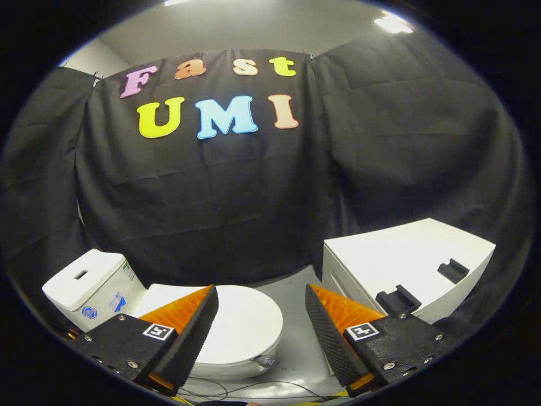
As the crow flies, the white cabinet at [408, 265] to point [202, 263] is 1.097 metres.
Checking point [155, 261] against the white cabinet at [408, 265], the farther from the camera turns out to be point [155, 261].
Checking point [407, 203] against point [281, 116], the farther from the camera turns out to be point [281, 116].
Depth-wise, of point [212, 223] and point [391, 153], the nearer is point [391, 153].
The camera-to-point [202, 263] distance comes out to 1.052 metres.
